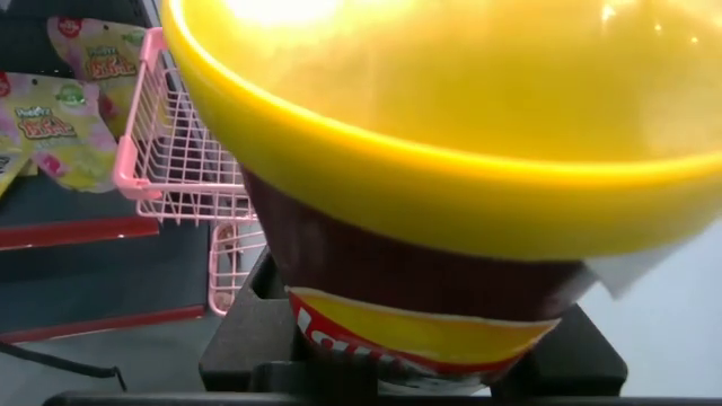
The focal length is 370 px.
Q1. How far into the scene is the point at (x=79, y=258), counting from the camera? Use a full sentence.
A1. The point at (x=79, y=258) is at a depth of 38.3 inches.

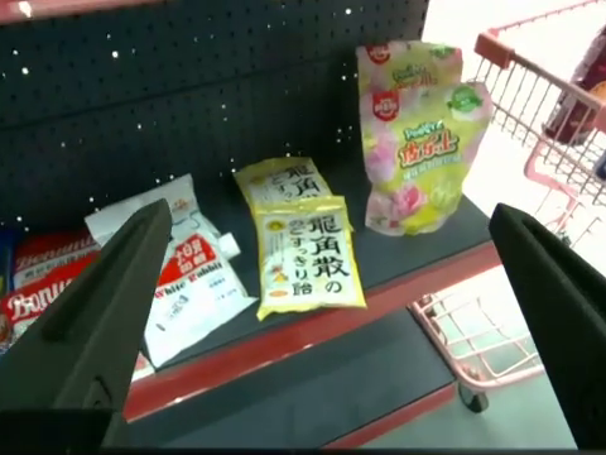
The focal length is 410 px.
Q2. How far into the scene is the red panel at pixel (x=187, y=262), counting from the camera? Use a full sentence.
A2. The red panel at pixel (x=187, y=262) is at a depth of 20.2 inches.

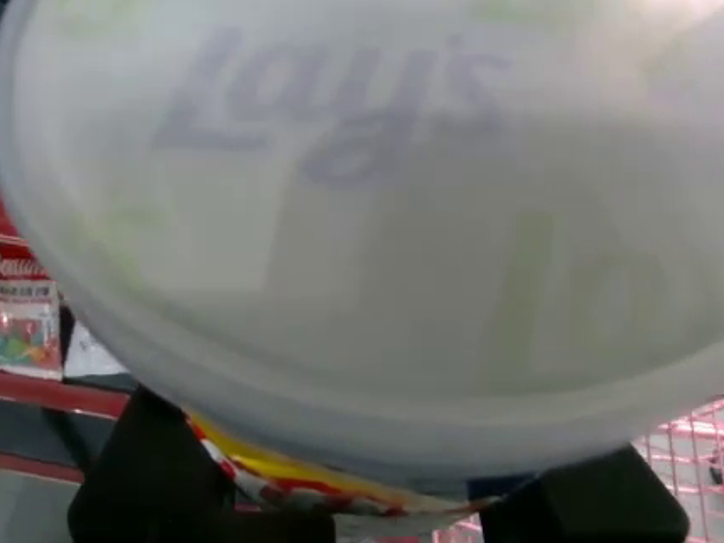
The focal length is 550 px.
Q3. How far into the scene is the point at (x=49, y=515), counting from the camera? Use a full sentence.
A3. The point at (x=49, y=515) is at a depth of 38.5 inches.

